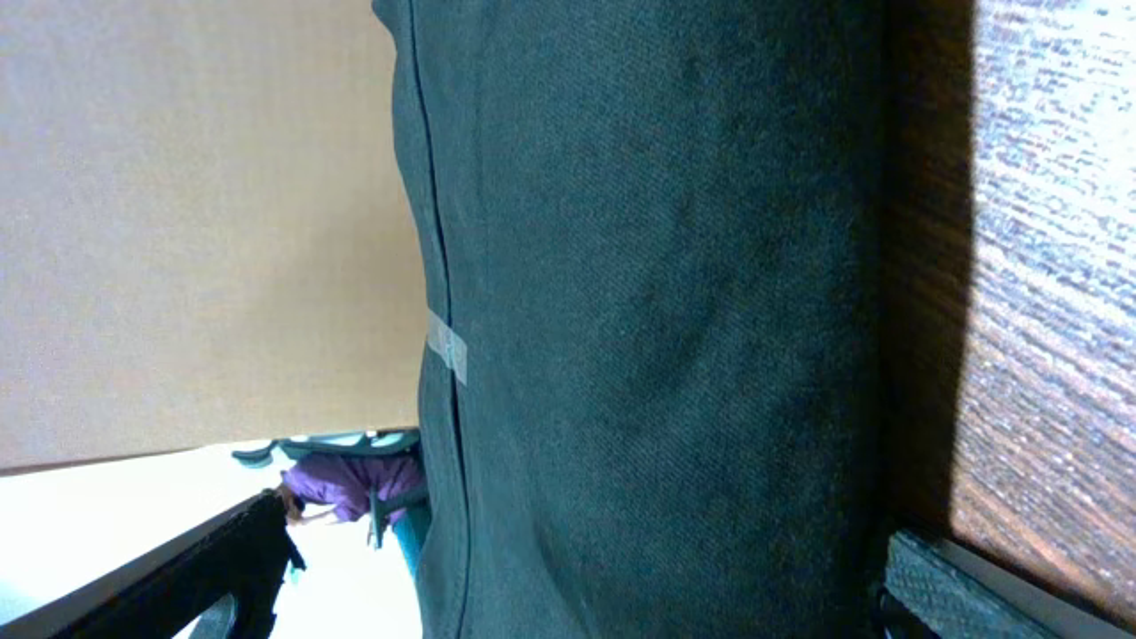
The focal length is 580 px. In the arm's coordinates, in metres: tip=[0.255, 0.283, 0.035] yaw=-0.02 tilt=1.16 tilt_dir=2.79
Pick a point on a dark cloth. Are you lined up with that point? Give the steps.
Dark cloth: at (636, 135)
Where the gripper would land if it went straight down: (566, 524)
Offset right in the image: about 0.017 m
Offset up in the image: about 0.059 m
Image right, in the arm's axes = (cos(yaw), sin(yaw)) = (cos(-0.02), sin(-0.02)) = (1.000, -0.020)
Image up, in the arm's axes = (-sin(yaw), cos(yaw)) = (0.020, 1.000)
Move = offset right * image right + offset up * image up = 0.017 * (1.000, -0.020) + 0.059 * (0.020, 1.000) = (0.018, 0.059) m
Goal = tip + move = (0.255, 0.283) + (0.018, 0.059) = (0.273, 0.342) m
Distance to move = sqrt(0.018^2 + 0.059^2) = 0.062 m
Lined up (within 0.02 m)? 0.062 >= 0.02, so no
